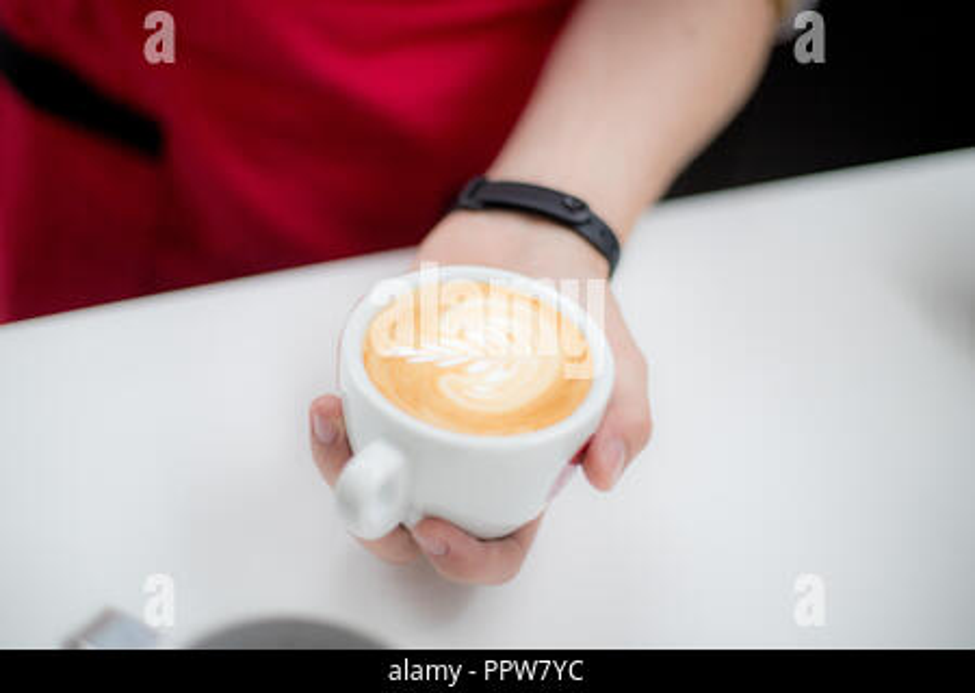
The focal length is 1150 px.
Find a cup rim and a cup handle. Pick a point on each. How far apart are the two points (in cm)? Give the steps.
Cup rim: pixel (477, 438), depth ≈ 37.7 cm
Cup handle: pixel (373, 490), depth ≈ 36.4 cm
Gap in the image plane ≈ 3.6 cm
Depth gap = 37.7 − 36.4 = 1.3 cm
Straight-line distance = √(gap in the image plane² + depth gap²) = √(3.6² + 1.3²) = 3.8 cm
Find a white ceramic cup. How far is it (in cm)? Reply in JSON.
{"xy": [449, 458], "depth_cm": 37.5}
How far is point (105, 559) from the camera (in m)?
0.446
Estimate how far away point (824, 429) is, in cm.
51.8
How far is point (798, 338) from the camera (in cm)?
55.8
